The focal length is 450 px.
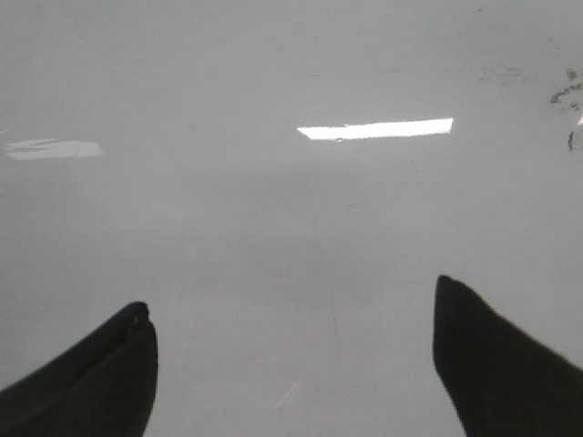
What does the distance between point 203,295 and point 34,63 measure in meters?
0.24

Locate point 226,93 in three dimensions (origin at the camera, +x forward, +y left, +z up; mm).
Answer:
(352, 49, 90)

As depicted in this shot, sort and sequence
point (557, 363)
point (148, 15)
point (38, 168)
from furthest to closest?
point (38, 168) → point (148, 15) → point (557, 363)

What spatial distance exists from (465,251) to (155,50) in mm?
286

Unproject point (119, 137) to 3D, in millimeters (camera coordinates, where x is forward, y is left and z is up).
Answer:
(369, 138, 58)

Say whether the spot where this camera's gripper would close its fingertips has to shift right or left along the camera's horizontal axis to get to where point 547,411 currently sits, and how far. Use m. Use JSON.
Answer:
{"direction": "right", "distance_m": 0.037}

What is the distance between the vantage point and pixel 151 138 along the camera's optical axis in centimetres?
36.5

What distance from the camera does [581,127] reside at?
0.32 m

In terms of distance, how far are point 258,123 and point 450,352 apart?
0.27 metres

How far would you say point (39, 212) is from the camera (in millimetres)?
386

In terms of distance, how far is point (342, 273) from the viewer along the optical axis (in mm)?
344

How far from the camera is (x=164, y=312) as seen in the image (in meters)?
0.37

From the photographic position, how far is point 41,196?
0.39m

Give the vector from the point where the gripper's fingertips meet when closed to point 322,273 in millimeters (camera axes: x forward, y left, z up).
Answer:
(230, -23, -19)

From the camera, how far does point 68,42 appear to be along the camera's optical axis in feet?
1.21

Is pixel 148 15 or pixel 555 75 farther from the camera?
pixel 148 15

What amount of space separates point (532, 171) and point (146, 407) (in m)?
0.32

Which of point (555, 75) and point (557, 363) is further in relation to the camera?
point (555, 75)

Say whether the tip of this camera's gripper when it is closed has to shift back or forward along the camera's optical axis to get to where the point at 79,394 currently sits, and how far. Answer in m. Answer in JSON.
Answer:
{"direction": "back", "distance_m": 0.038}

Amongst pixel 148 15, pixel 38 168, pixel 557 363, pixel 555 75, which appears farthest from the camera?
pixel 38 168

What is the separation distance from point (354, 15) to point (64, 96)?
0.800ft

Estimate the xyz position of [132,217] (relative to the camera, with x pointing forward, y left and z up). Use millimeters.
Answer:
(371, 129, -8)

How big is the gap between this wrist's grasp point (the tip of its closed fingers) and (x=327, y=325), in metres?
0.24

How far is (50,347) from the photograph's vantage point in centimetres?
38.9

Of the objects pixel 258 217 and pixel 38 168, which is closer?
pixel 258 217

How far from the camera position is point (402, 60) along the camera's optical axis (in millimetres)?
334

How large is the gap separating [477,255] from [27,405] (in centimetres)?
31.8
